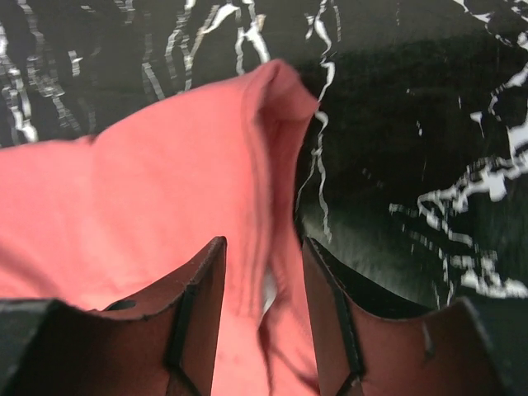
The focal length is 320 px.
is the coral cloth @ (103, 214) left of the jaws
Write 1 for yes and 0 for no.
1
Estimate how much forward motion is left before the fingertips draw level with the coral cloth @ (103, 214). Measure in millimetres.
Approx. 56 millimetres.
